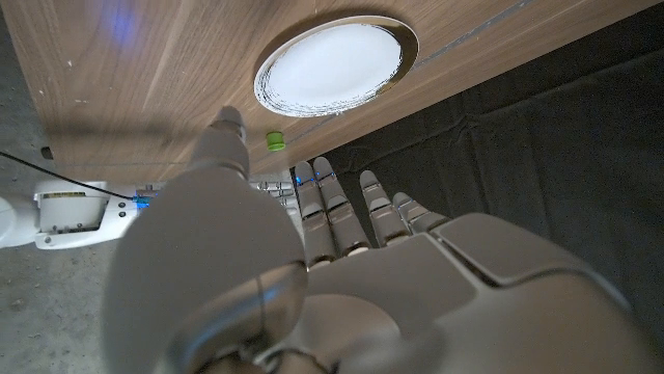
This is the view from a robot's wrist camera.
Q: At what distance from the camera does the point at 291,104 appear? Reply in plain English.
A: The range from the camera to the point at 291,104 is 442 mm.
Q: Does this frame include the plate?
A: yes
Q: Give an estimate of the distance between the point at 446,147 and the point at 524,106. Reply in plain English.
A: The Euclidean distance from the point at 446,147 to the point at 524,106 measures 176 mm.
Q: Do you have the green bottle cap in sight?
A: yes
